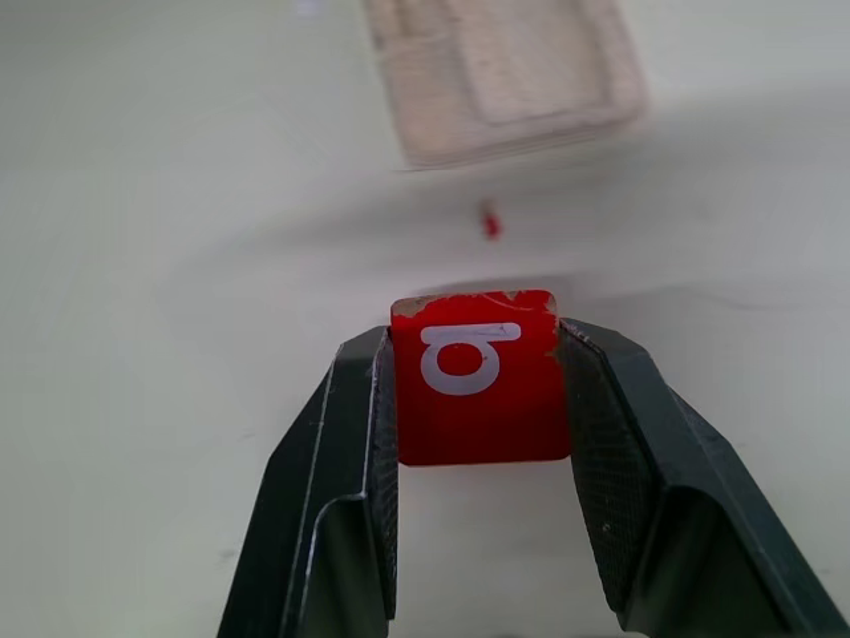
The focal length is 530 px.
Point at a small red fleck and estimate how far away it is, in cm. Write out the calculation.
Pixel: (492, 222)
Edges: (485, 198), (495, 240)
Apparent size = √((495 - 485)² + (240 - 198)²) = 43 px
True size ≈ 1.0 cm
Depth = focal length × true size / apparent size = 530 × 1.0 / 43 = 12.3 cm
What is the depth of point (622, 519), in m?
0.066
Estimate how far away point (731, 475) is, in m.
0.059
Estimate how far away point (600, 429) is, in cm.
7.2
